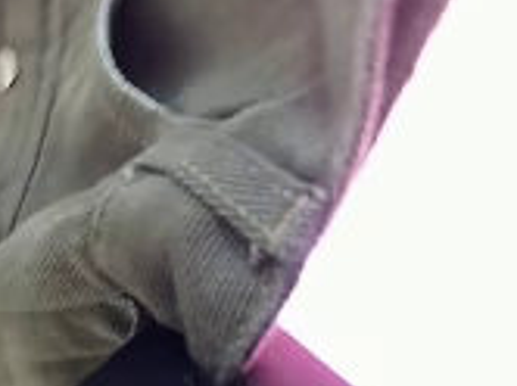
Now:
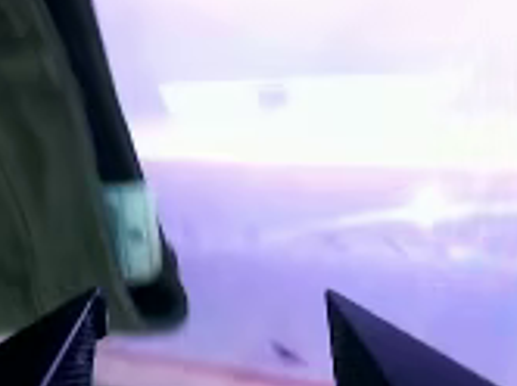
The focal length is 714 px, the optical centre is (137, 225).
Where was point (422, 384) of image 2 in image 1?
on the gripper
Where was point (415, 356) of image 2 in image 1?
on the gripper
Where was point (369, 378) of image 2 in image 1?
on the gripper
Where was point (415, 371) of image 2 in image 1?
on the gripper
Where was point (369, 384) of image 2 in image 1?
on the gripper
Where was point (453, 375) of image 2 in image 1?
on the gripper
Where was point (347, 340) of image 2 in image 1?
on the gripper
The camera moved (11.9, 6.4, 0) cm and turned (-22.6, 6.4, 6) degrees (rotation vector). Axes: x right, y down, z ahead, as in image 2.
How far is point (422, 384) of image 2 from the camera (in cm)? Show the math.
In image 1: it moves with the camera, so can't triangulate
Depth by eye ≈ 11.8 cm
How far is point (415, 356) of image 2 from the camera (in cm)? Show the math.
In image 1: it moves with the camera, so can't triangulate
Depth by eye ≈ 12.8 cm
